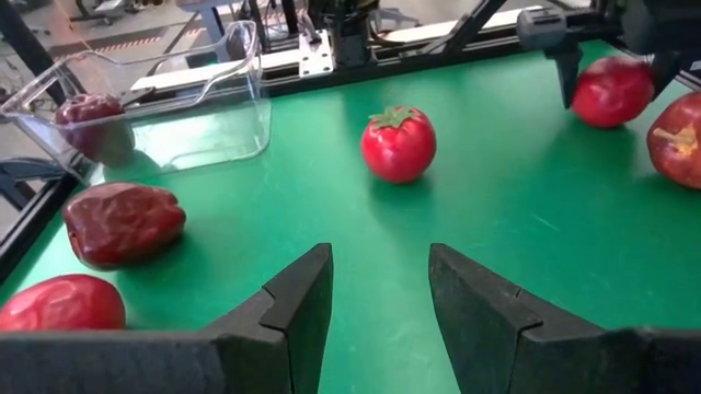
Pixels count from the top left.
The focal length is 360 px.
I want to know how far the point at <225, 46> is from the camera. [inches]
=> Depth: 21.0 inches.
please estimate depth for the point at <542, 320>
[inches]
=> Close to 2.4 inches.
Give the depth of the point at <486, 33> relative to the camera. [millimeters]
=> Somewhere near 529 millimeters.
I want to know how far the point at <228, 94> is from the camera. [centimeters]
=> 36.6 centimeters, roughly.
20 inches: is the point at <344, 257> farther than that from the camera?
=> No
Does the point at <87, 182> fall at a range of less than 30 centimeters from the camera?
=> No
